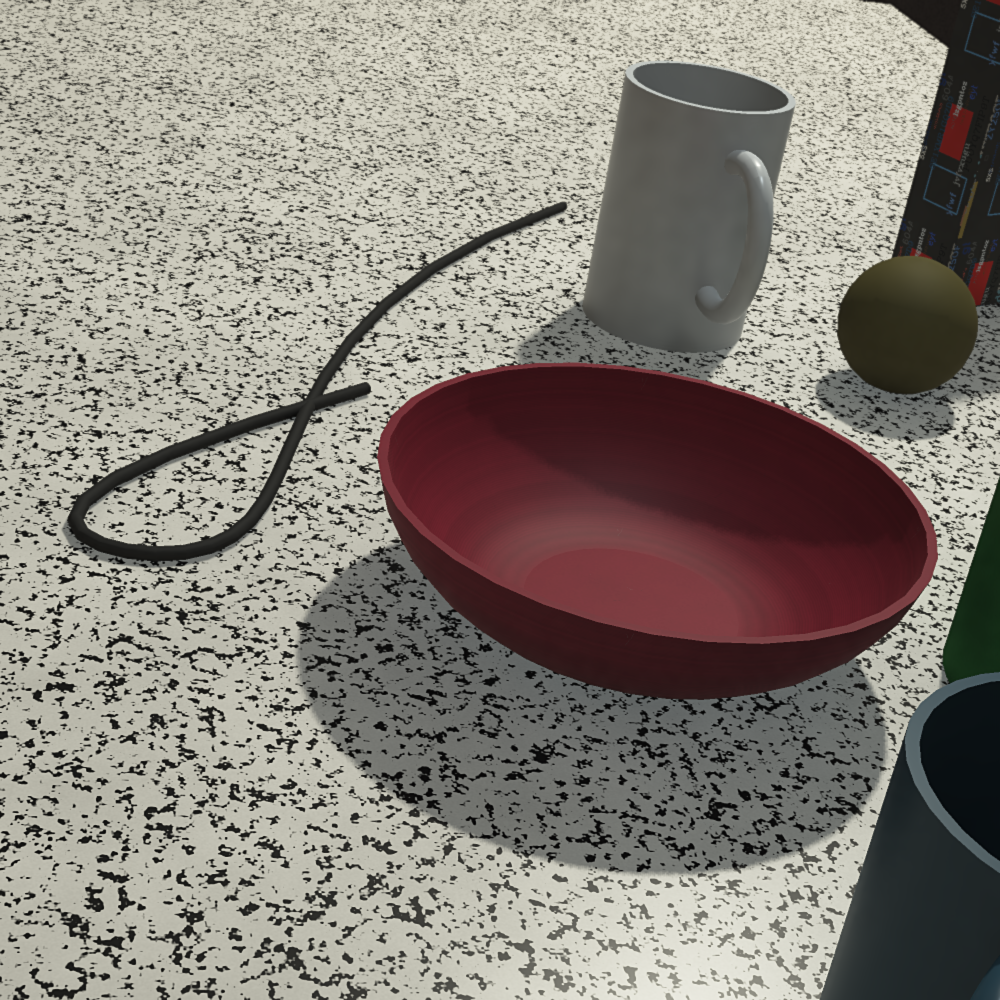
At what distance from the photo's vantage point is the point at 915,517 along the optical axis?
1.742 feet

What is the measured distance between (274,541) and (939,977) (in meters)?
0.27

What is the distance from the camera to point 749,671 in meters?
0.46

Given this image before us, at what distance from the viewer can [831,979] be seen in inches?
15.12

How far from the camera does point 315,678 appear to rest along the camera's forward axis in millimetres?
489

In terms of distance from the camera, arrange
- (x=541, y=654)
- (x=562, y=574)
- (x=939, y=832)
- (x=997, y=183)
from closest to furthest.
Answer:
1. (x=939, y=832)
2. (x=541, y=654)
3. (x=562, y=574)
4. (x=997, y=183)

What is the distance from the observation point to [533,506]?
57.5 centimetres

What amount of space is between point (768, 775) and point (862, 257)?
454 millimetres

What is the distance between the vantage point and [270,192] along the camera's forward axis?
32.64 inches

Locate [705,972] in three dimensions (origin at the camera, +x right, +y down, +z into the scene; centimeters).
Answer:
(4.8, 11.1, 40.9)

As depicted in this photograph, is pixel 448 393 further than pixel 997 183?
No

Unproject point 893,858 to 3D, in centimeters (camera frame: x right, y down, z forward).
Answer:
(7.9, 7.2, 35.2)

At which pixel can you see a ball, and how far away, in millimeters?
[907, 325], 693 millimeters

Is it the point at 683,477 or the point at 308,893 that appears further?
the point at 683,477

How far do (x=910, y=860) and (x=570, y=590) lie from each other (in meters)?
0.21

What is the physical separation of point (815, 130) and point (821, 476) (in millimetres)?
552

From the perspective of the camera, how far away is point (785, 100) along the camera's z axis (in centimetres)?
72.0

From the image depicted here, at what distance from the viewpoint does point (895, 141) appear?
3.532 feet
